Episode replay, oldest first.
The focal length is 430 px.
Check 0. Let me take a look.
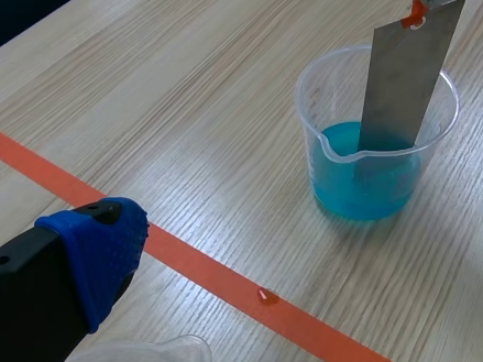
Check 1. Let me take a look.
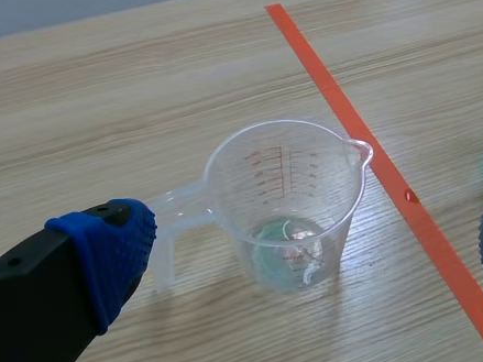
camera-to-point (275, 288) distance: 0.299 m.
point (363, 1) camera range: 0.519 m.
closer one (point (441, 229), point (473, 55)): Point (441, 229).
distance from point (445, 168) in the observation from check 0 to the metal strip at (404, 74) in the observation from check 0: 0.130 m.
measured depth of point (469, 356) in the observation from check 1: 0.253 m.
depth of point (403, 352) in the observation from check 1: 0.261 m.
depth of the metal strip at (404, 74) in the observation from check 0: 0.211 m.
